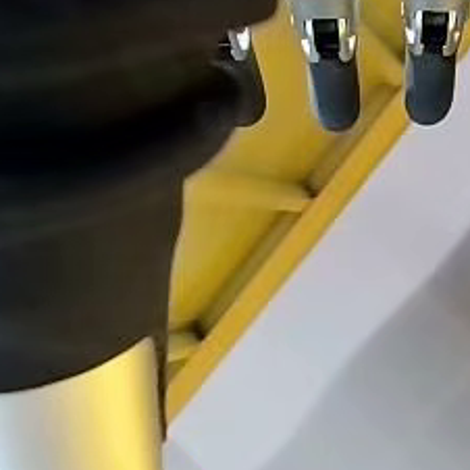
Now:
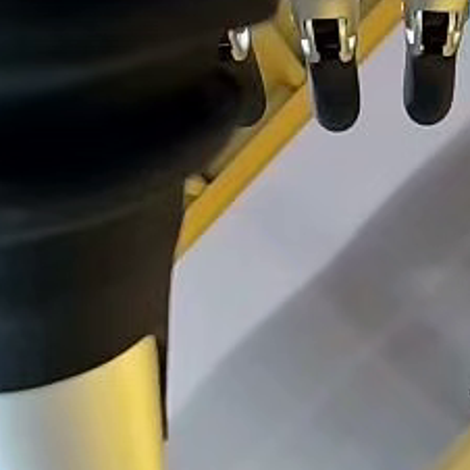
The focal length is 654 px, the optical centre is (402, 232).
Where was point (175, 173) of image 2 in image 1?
on the gripper
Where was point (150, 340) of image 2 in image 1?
on the gripper
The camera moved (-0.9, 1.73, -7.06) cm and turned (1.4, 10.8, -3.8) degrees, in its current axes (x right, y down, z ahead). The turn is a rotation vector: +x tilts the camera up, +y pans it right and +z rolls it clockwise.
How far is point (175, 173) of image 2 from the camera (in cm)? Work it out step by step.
Same point in image 1: it moves with the camera, so can't triangulate
Estimated depth ≈ 6.2 cm
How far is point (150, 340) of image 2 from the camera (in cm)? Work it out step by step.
Same point in image 1: it moves with the camera, so can't triangulate
Estimated depth ≈ 7.3 cm
